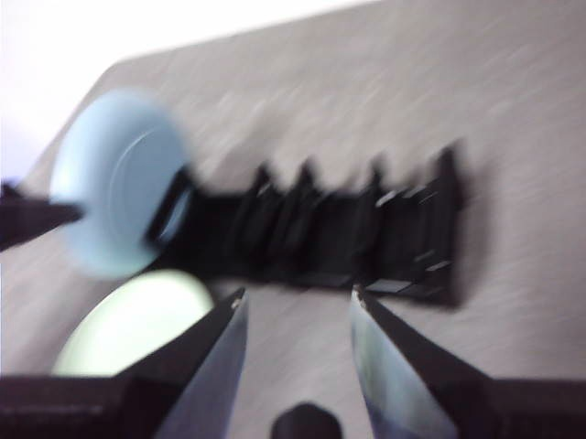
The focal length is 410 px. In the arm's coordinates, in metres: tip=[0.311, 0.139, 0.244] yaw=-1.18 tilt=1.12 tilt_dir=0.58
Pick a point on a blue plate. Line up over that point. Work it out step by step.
Blue plate: pixel (121, 155)
Spot straight below the gripper: below the picture
Gap right in the picture ~ -0.203 m
Gap up in the picture ~ 0.226 m
Picture right, in the arm's axes = (cos(yaw), sin(yaw)) = (cos(-1.18), sin(-1.18)) = (0.381, -0.925)
Picture up, in the arm's axes = (-sin(yaw), cos(yaw)) = (0.925, 0.381)
Move = gap right * picture right + gap up * picture up = -0.203 * (0.381, -0.925) + 0.226 * (0.925, 0.381) = (0.132, 0.274) m
Goal = tip + move = (0.311, 0.139) + (0.132, 0.274) = (0.443, 0.413) m
Length of the move = sqrt(0.132**2 + 0.274**2) = 0.304 m
Lined up before moving (within 0.02 m)? 0.304 >= 0.02, so no
